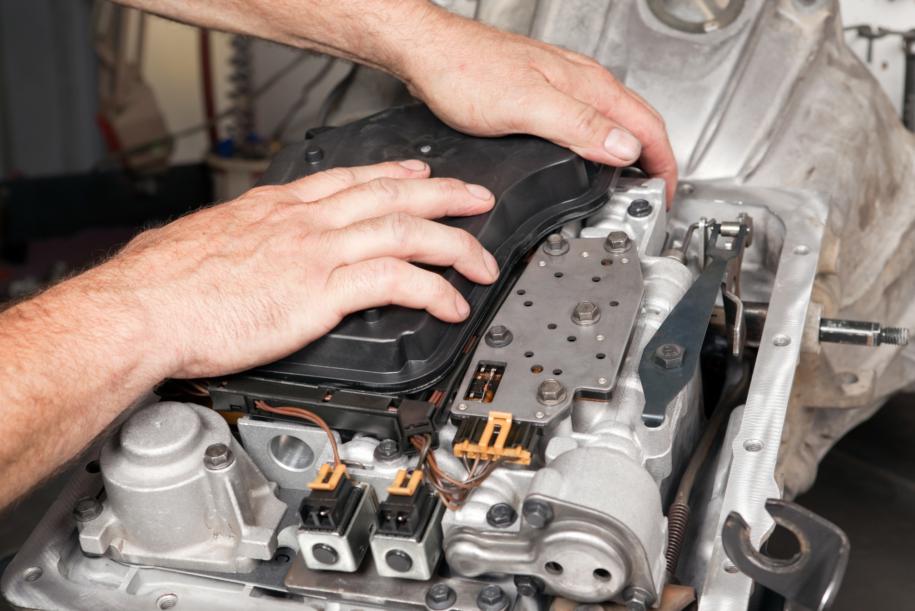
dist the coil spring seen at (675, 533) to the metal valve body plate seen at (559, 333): 11 centimetres
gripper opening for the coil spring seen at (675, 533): 1 centimetre
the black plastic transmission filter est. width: 14 centimetres
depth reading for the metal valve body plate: 65 centimetres
